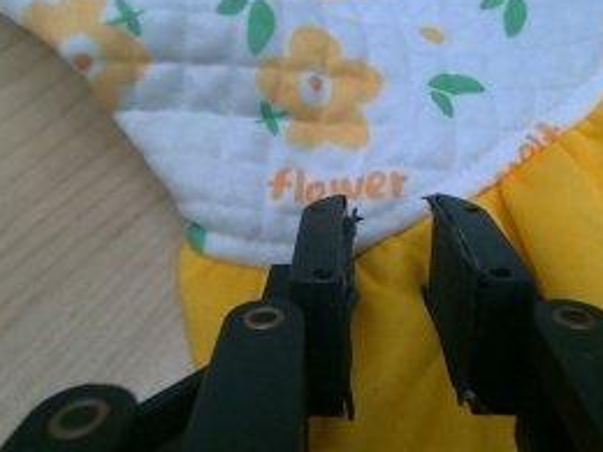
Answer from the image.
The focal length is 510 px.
(1) Give a pixel on the white hem, and its distance along the optical axis in cm.
Solution: (311, 73), 10 cm
(2) Between the surface at (395, 392) and the surface at (311, 105), how far is it in cm? A rough figure will do.
Solution: approx. 6 cm
